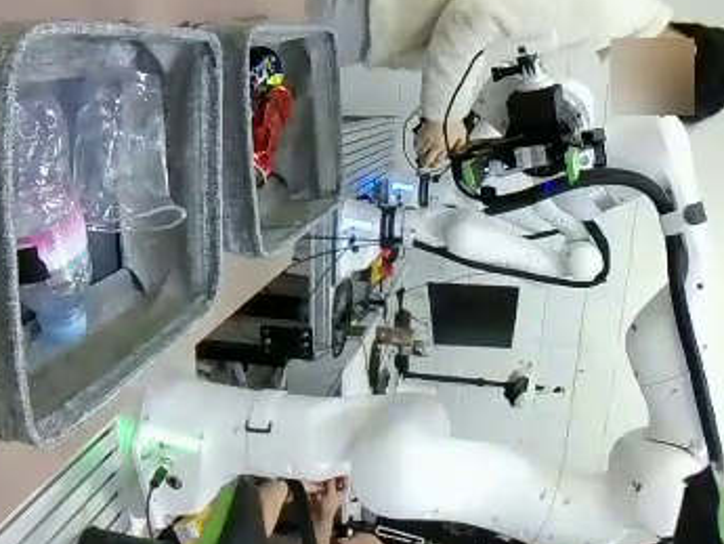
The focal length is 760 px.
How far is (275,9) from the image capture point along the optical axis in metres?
0.915

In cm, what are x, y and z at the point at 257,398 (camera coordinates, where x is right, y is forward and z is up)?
(-13.6, 96.5, -16.1)

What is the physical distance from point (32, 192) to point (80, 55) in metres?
0.133

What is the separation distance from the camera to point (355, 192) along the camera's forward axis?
2228 mm

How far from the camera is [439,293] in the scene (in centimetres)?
319.3

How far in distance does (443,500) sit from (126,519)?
41.7cm

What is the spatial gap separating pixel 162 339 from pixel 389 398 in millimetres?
480

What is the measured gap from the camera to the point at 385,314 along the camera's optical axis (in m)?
2.669

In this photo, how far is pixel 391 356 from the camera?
2.852m

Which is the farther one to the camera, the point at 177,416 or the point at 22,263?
the point at 177,416

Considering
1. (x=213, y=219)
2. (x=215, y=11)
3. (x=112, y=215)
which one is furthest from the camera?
(x=215, y=11)

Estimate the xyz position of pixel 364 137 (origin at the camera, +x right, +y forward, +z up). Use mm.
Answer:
(3, 2126, 378)

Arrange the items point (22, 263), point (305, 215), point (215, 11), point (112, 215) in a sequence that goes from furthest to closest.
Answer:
1. point (305, 215)
2. point (215, 11)
3. point (112, 215)
4. point (22, 263)

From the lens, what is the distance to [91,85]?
520 mm

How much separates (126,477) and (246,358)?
1.332 metres

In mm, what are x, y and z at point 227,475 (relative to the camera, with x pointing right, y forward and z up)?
(-175, 946, -259)

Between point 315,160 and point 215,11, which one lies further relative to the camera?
point 315,160

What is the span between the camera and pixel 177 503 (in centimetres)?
97.5

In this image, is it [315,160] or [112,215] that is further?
[315,160]

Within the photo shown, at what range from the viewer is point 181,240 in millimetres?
616

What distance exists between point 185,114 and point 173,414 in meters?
0.479

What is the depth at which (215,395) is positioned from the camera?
966 millimetres

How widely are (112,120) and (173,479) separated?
59.3 cm
